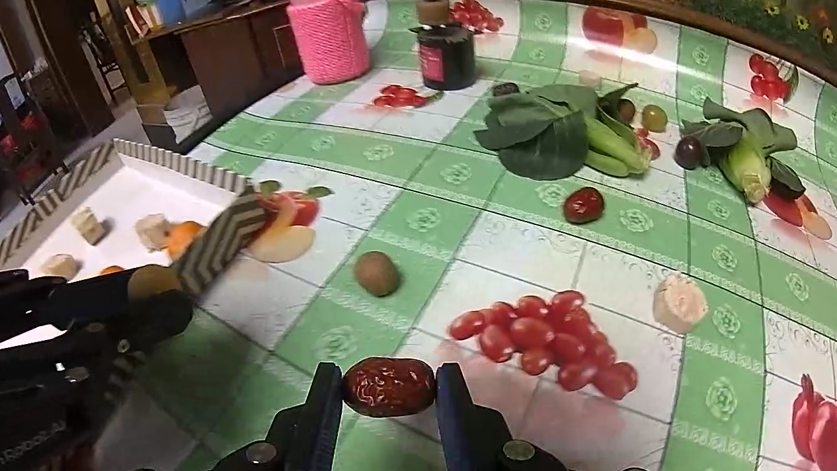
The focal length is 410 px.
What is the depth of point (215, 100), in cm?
150.9
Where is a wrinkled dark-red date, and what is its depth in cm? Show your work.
Location: (380, 386)
Opposite edges: (389, 358), (389, 416)
Size in the image = 416 − 358 = 58 px
Real size ≈ 1.7 cm
Distance from the camera = focal length × real size ÷ size in the image = 410 × 1.7 ÷ 58 = 12.0 cm
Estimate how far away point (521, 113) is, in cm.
28.2
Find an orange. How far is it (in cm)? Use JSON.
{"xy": [189, 231], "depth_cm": 22.8}
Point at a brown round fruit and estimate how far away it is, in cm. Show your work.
Location: (376, 272)
Opposite edges: (366, 252), (387, 295)
Size in the image = √((387 − 366)² + (295 − 252)²) = 48 px
Real size ≈ 2.4 cm
Distance from the camera = focal length × real size ÷ size in the image = 410 × 2.4 ÷ 48 = 20.5 cm
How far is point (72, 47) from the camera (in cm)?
232.8
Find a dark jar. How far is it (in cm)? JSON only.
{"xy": [446, 49], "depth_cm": 33.9}
